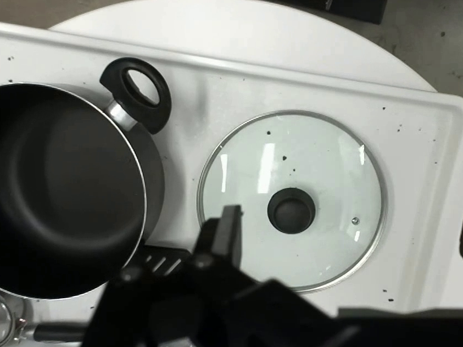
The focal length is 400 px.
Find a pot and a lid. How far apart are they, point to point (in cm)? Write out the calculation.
Pot: at (43, 190), depth ~ 55.7 cm
Lid: at (290, 152), depth ~ 52.3 cm
Difference in the image plane ~ 34.3 cm
Depth difference = 55.7 - 52.3 = 3.4 cm
Straight-line distance = sqrt(difference in the image plane**2 + depth difference**2) = sqrt(34.3**2 + 3.4**2) = 34.5 cm
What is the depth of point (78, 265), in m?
0.542
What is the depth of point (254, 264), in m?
0.552
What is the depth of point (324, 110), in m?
0.510
